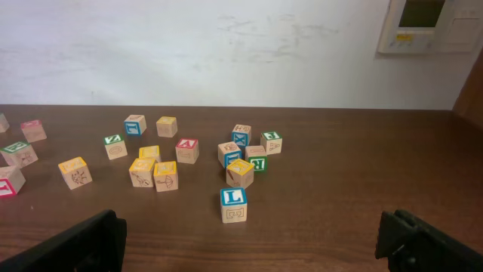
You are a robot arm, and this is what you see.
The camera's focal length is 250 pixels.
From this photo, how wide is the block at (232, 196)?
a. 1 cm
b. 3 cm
b
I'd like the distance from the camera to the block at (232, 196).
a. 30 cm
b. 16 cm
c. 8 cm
a
